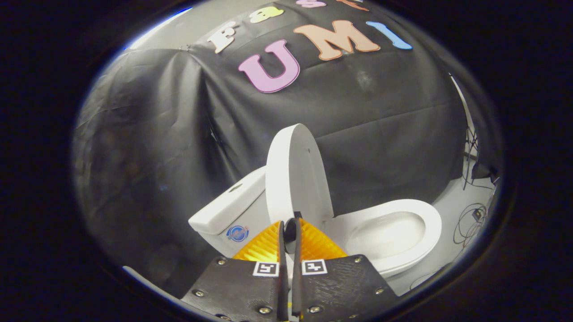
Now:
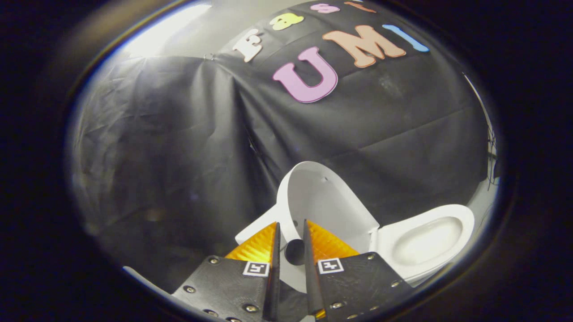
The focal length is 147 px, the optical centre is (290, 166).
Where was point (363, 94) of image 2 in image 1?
[324, 86]
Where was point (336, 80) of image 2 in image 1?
[298, 72]
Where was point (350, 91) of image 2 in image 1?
[311, 82]
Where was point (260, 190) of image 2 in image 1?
[218, 176]
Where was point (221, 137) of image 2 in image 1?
[182, 126]
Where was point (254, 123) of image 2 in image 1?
[215, 112]
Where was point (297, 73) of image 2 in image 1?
[262, 64]
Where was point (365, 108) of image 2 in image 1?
[324, 99]
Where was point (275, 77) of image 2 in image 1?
[240, 67]
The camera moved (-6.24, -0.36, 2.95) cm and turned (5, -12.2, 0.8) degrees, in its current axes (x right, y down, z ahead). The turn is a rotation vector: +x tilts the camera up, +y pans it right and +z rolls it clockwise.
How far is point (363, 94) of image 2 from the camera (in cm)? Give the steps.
In image 1: (324, 86)
Lens distortion: too large to triangulate
Estimated depth ≈ 53.2 cm
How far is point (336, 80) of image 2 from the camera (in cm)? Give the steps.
In image 1: (298, 72)
Lens distortion: too large to triangulate
Estimated depth ≈ 55.9 cm
